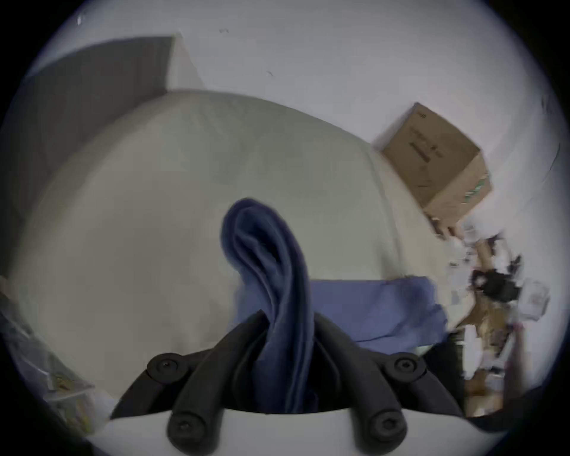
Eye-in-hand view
Input: Is the separation between the spot at pixel (152,153) and the camera under 60 cm? Return a boolean.
Output: True
Input: Is the separation between the spot at pixel (409,247) and the camera under 80 cm? Return a boolean.
Output: True
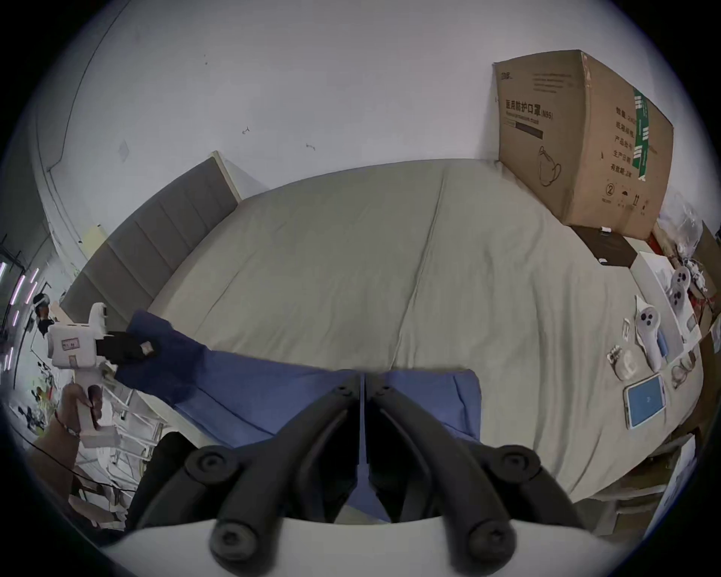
Input: Is the separation between the spot at pixel (411,229) and the camera under 120 cm? Return a boolean.
Output: True
Input: Is the separation between the spot at pixel (221,316) and the camera under 30 cm? Return a boolean.
Output: False
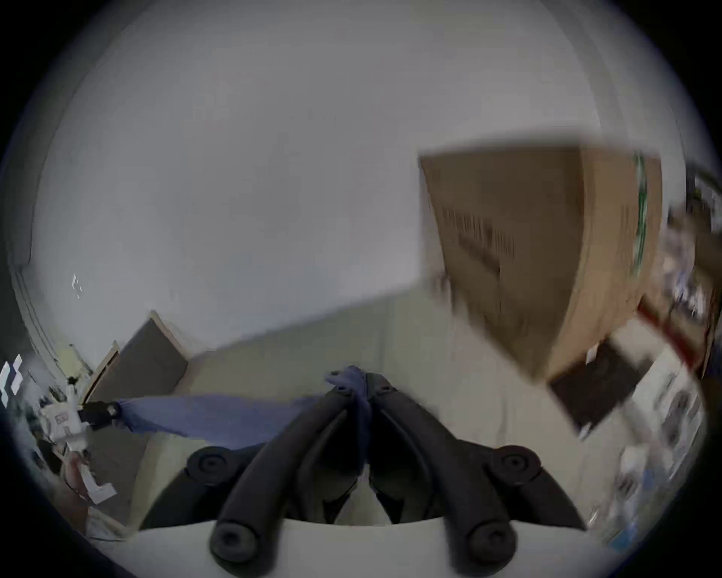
Input: Is the separation between the spot at pixel (484,184) and the camera under 20 cm? Return a boolean.
Output: False
Input: Is the separation between the spot at pixel (390,263) and the camera under 100 cm? Return a boolean.
Output: True
